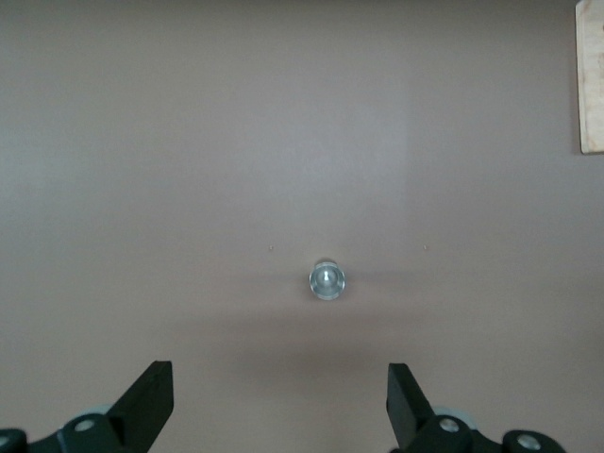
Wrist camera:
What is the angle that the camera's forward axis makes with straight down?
About 4°.

